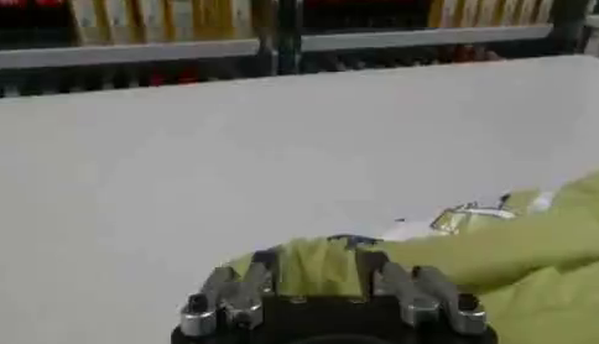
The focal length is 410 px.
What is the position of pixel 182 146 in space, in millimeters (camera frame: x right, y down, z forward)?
(-118, -26, 411)

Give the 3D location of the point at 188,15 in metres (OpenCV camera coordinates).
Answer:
(-0.275, -0.389, 0.996)

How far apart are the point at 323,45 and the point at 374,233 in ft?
2.956

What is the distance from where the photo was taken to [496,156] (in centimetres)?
42.1

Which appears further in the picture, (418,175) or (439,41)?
(439,41)

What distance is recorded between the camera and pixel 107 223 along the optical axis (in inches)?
12.02

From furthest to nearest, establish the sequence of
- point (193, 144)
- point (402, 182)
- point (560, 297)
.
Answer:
1. point (193, 144)
2. point (402, 182)
3. point (560, 297)

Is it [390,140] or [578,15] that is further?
[578,15]

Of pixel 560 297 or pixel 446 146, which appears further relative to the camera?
pixel 446 146

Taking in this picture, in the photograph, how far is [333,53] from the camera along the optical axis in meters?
1.355

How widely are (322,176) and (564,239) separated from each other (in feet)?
0.630

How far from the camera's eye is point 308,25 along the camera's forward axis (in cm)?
111.7

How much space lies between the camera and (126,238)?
29.3 centimetres

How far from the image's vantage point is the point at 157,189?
0.346 meters

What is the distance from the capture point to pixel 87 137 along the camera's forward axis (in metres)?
0.418

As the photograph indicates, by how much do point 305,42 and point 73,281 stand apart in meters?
0.953

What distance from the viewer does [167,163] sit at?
1.253 feet

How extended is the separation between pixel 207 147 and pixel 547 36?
1.398 metres

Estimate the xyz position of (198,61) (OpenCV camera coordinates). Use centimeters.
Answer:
(-30.3, -33.4, 121.5)

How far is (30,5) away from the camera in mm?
890

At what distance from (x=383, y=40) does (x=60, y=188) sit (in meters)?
1.014

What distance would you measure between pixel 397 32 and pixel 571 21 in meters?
0.598

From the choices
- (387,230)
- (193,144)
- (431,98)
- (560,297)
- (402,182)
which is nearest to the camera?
(560,297)
